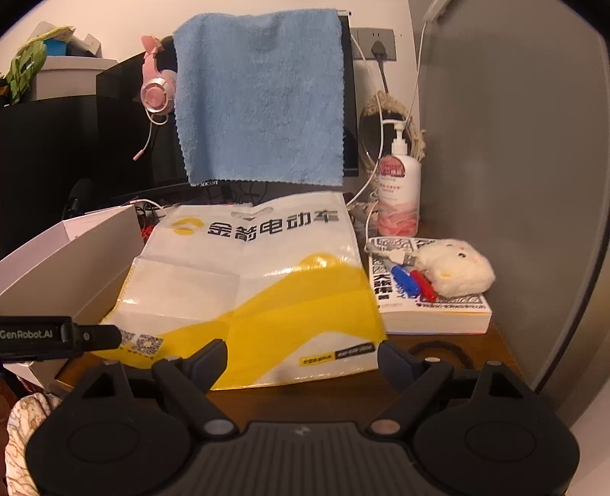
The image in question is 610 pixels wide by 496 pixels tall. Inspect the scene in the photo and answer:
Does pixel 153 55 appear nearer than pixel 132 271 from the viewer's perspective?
No

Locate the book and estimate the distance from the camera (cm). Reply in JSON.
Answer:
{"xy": [431, 321], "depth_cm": 24.5}

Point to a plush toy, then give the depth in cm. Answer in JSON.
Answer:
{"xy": [458, 271], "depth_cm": 24.1}

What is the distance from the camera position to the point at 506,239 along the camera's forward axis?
0.783 feet

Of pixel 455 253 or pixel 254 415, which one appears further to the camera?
pixel 455 253

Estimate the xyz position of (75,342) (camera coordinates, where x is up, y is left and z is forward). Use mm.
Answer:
(-38, 133, 124)

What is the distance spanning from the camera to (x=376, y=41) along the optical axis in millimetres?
458

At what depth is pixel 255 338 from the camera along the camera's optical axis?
258 millimetres

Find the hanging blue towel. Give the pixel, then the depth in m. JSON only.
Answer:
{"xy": [259, 99], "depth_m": 0.443}

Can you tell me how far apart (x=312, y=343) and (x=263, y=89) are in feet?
1.481

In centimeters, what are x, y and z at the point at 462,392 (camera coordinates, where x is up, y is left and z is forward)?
(-3.9, -5.4, 7.9)

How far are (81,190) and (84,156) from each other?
0.109 metres

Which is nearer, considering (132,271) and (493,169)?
(493,169)

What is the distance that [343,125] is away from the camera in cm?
46.8

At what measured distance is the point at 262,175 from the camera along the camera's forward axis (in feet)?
1.720

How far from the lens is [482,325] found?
0.772 feet

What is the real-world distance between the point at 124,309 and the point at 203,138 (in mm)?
371

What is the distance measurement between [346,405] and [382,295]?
119mm

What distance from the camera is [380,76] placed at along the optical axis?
0.510m

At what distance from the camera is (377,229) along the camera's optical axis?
46.8 cm
